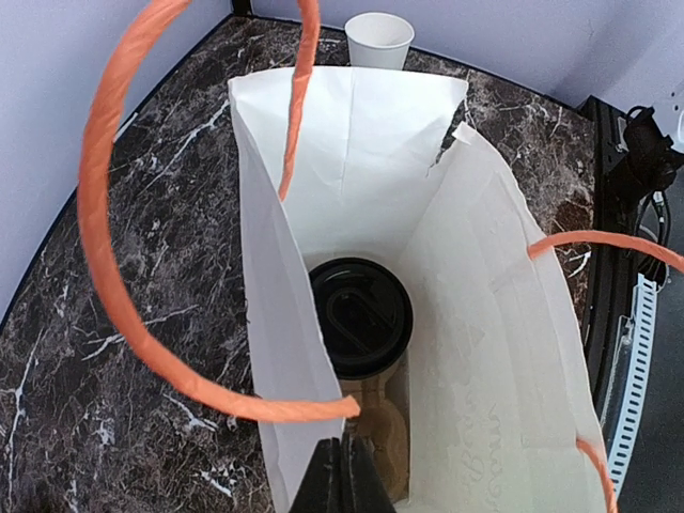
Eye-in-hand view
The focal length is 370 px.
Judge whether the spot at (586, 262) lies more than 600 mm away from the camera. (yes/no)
no
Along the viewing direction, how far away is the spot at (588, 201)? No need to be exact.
43 cm
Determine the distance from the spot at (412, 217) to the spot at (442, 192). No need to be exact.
3 cm
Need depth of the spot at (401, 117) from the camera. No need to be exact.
18 cm
